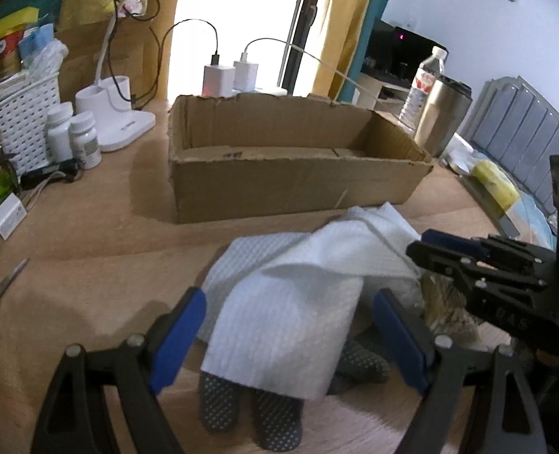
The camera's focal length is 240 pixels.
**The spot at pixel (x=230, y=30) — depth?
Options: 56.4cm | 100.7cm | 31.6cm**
100.7cm

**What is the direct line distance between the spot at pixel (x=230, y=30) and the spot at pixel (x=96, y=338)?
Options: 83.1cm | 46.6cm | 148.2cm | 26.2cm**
148.2cm

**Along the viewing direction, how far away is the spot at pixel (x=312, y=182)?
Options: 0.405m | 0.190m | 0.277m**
0.190m

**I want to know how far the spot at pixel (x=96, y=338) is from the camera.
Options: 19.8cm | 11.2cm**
11.2cm

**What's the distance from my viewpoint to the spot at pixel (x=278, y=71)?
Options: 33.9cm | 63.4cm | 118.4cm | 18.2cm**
118.4cm

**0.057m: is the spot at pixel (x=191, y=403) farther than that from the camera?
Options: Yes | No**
Yes

